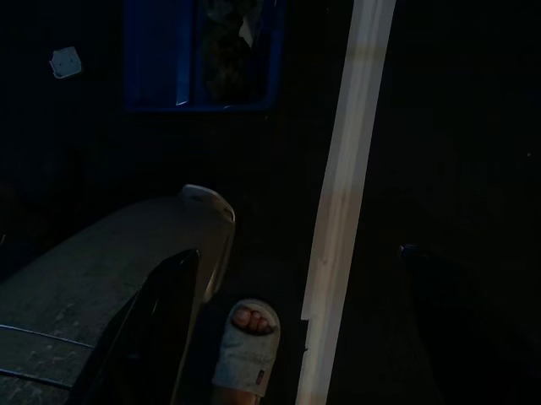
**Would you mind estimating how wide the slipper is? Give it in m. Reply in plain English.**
The width across the slipper works out to 0.097 m.

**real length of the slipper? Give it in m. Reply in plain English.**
Tip to tip, the slipper measures about 0.148 m.

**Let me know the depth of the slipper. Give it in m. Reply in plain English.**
The estimated depth of the slipper from the camera is 0.579 m.

